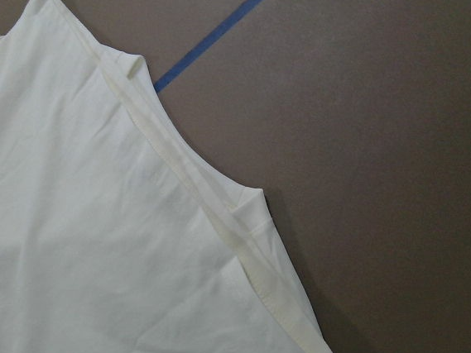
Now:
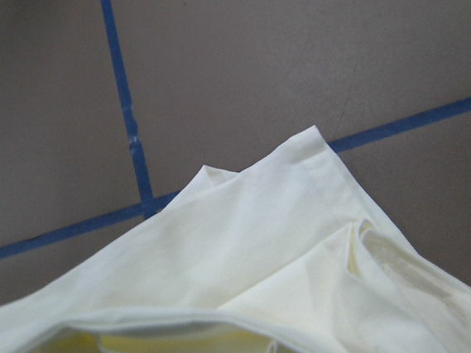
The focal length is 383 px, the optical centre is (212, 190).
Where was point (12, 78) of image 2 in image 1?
out of view
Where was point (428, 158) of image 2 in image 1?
[198, 87]
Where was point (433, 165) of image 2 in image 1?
[203, 92]
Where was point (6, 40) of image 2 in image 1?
out of view
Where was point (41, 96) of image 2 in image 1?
out of view
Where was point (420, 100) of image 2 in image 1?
[185, 41]
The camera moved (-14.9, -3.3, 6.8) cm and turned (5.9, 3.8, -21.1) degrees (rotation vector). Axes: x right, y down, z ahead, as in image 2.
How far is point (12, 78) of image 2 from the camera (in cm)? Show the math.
In image 1: out of view, so can't triangulate
Depth ~ 35.9 cm
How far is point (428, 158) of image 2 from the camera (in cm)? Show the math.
In image 1: (198, 87)
Lens distortion: small
With the camera's turn undone = (198, 87) rotated by (-5.9, -3.8, 21.1) degrees = (204, 125)
Parallax in x = 204 - 428 = -224 px
Pixels from centre = 204 - 212 = -8 px
Depth = (focal length * move right - pixels from centre * move ahead) / parallax = (383 * (-14.9) - (-8) * 6.8) / (-224) = (-5706.7 - (-54.4)) / (-224) = -5652.3 / (-224) = 25.2 cm
